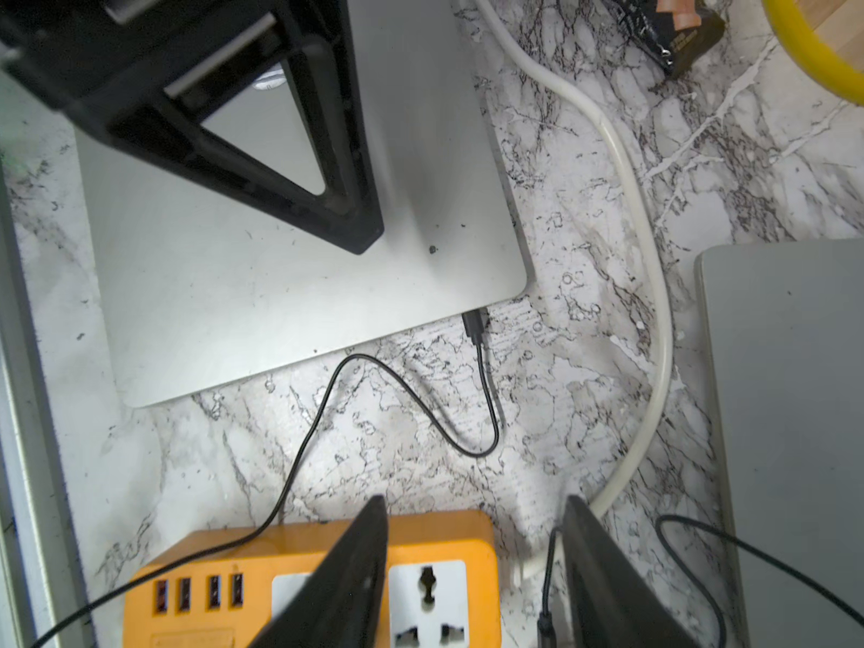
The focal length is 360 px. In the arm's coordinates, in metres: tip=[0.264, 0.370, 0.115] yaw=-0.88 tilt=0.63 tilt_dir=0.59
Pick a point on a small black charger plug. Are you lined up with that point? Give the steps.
Small black charger plug: at (476, 325)
Going straight down, the gripper lands at: (468, 452)
Offset right in the picture ≈ 0.002 m
Offset up in the picture ≈ 0.061 m
Picture right, in the arm's axes = (cos(yaw), sin(yaw)) = (cos(-0.88), sin(-0.88)) = (0.637, -0.771)
Picture up, in the arm's axes = (-sin(yaw), cos(yaw)) = (0.771, 0.637)
Move = offset right × picture right + offset up × picture up = 0.002 × (0.637, -0.771) + 0.061 × (0.771, 0.637) = (0.048, 0.037) m
New position = tip + move = (0.264, 0.370) + (0.048, 0.037) = (0.312, 0.407) m
Distance to move = √(0.048² + 0.037²) = 0.061 m
Lined up (within 0.02 m)? 0.061 ≥ 0.02, so no
